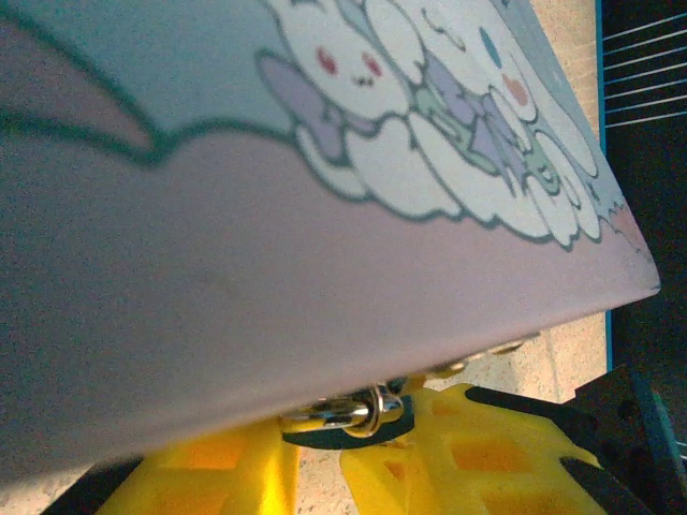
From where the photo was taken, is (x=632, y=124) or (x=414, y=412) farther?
(x=632, y=124)

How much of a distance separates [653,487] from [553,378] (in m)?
0.292

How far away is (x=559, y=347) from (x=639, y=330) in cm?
25.3

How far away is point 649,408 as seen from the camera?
5.24 inches

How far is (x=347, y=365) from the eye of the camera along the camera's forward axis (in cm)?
3.2

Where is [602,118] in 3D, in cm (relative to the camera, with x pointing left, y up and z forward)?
(-33.9, 18.1, 54.0)

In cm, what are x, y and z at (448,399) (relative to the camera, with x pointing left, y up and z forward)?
(-2.1, -2.8, 8.3)

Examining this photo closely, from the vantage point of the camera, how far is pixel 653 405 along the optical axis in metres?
0.135

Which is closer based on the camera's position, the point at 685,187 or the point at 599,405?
the point at 599,405

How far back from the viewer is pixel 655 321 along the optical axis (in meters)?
0.545

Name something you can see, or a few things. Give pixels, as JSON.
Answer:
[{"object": "dark blue-grey padlock", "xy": [342, 437]}, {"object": "pastel cartoon tin", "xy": [322, 215]}]

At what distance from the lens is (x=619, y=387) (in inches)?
5.57

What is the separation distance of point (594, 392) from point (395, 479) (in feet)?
0.282

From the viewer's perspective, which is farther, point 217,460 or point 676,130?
point 676,130

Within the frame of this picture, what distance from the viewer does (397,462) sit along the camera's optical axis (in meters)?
0.113

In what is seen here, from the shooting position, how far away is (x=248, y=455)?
2.52 inches

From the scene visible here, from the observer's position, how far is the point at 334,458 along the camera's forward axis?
18.4cm

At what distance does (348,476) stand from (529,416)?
5.7 cm
